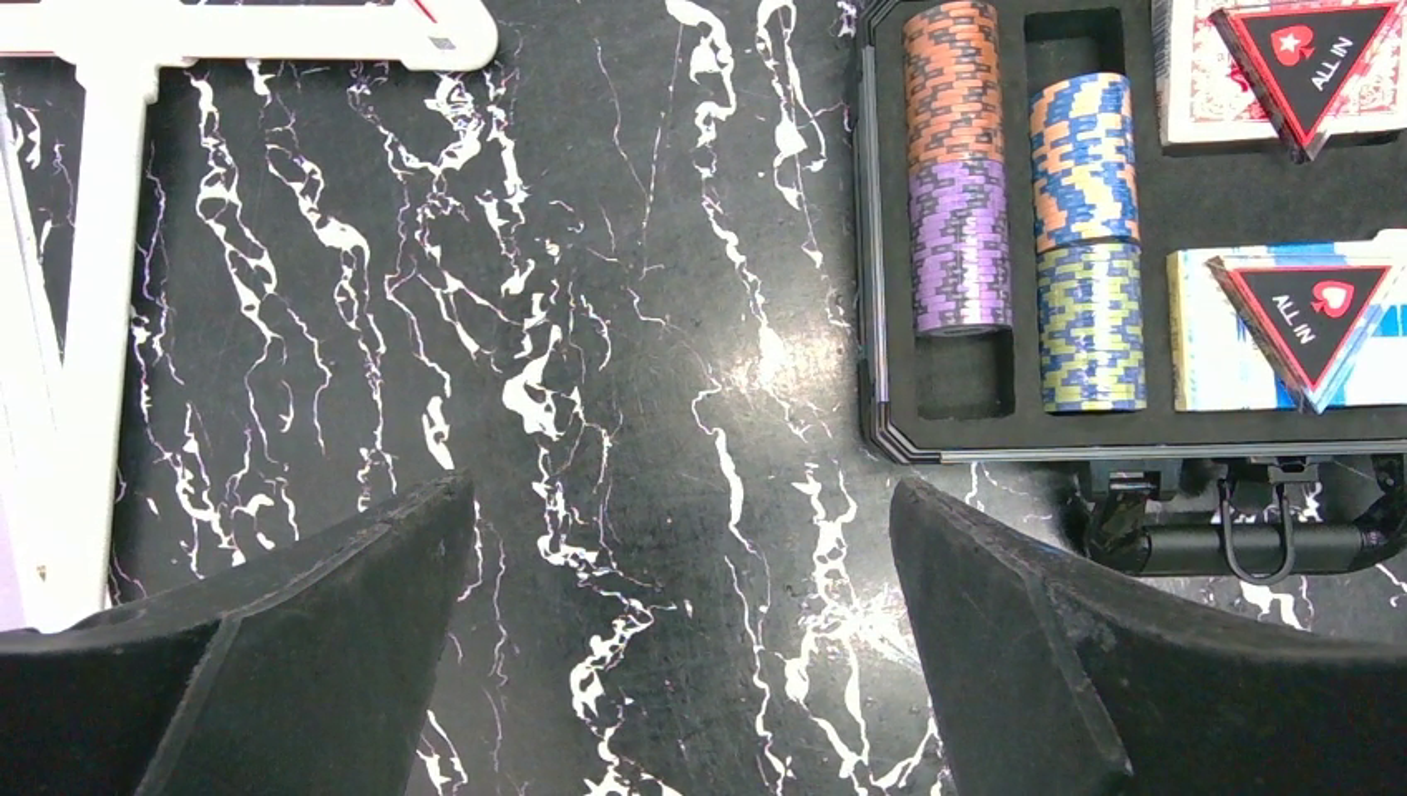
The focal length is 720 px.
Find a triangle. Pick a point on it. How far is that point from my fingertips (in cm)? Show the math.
Where the fingertips would meet: at (678, 490), depth ~ 14.9 cm
Triangle: at (1306, 299), depth ~ 27.4 cm
Forward = object depth - fingertip depth = 27.4 - 14.9 = 12.5 cm
Right of the fingertips ~ 24.1 cm
Down from the fingertips ~ -5.9 cm
Distance = sqrt(forward**2 + right**2 + down**2) = sqrt(12.5**2 + 24.1**2 + (-5.9)**2) = 27.8 cm
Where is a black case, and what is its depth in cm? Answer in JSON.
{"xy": [949, 390], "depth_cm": 32.1}
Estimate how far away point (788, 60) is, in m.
0.368
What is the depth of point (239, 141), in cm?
39.5
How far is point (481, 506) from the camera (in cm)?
37.3
